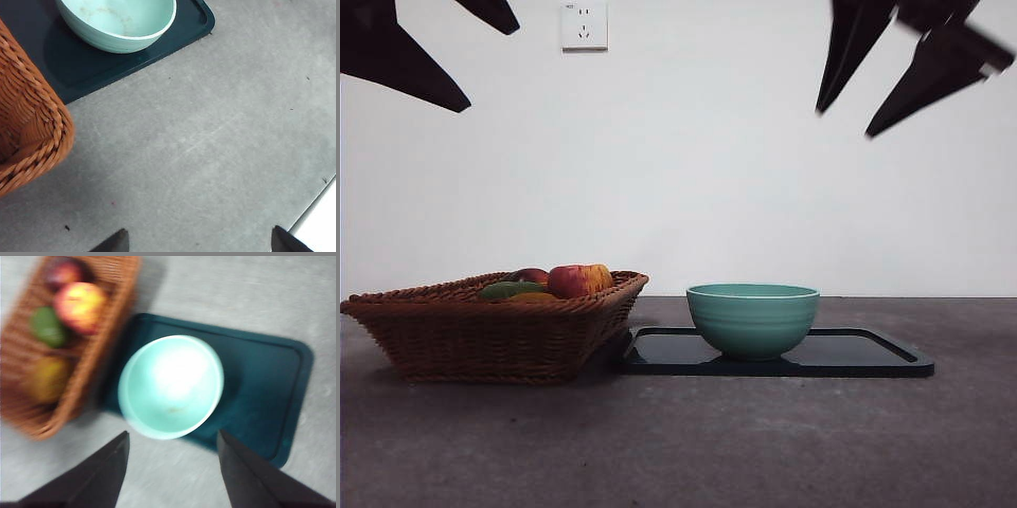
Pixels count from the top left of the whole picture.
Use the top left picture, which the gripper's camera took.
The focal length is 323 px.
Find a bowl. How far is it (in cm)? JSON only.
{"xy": [118, 19], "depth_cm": 37.1}
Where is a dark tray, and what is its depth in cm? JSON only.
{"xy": [182, 30], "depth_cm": 40.7}
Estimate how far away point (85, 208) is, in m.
0.29
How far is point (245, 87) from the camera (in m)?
0.43
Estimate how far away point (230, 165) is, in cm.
37.6
